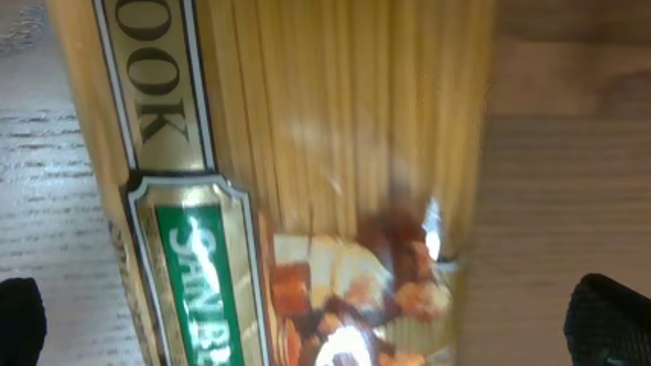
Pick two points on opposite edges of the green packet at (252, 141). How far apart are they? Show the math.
True span ≈ 7.7 cm
Edge pixels: (85, 141), (479, 141)
Span in pixels = 479 - 85 = 394 px
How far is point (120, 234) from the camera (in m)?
0.103
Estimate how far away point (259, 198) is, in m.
0.095
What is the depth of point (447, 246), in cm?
10.3
